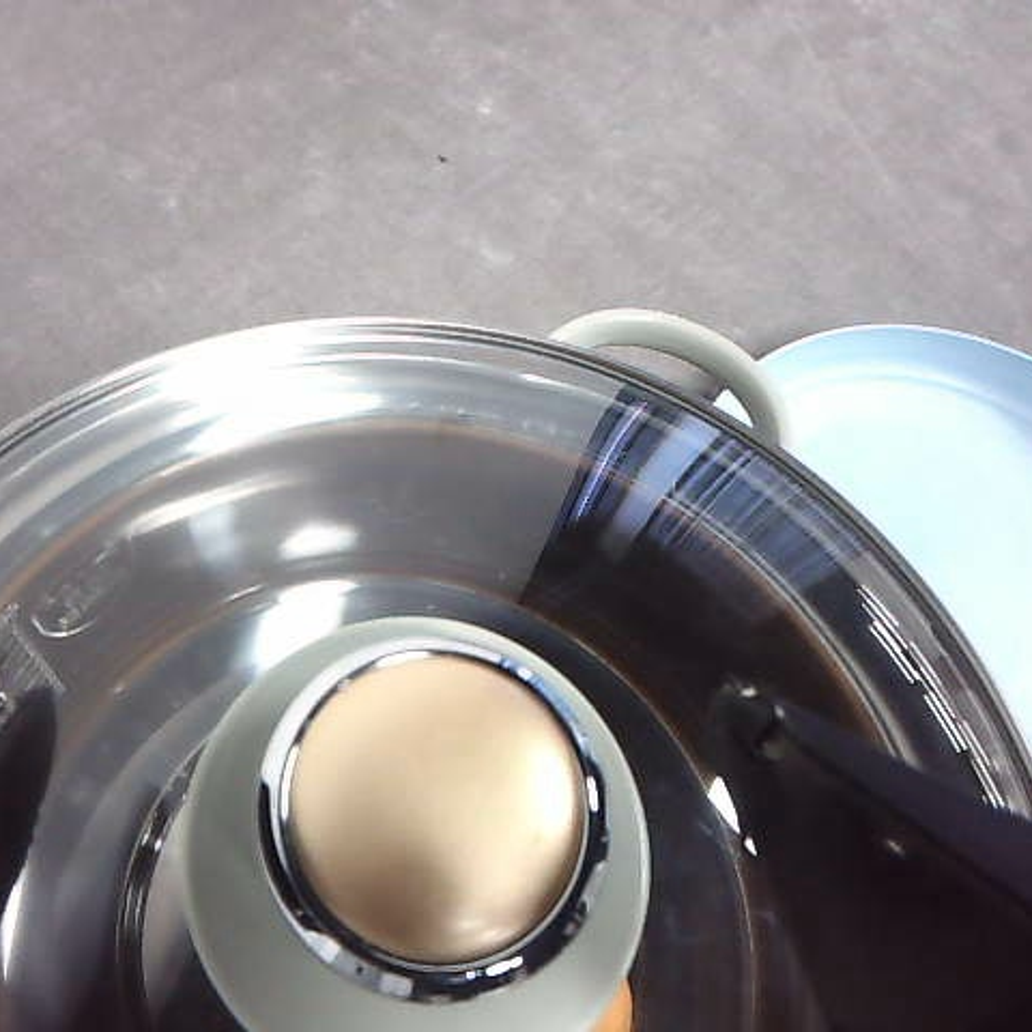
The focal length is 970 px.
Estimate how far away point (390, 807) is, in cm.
12.9
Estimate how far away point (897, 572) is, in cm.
20.9
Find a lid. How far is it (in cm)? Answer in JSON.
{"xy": [254, 493], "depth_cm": 23.2}
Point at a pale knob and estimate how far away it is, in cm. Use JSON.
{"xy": [437, 785], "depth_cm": 13.0}
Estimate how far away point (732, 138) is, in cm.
46.1
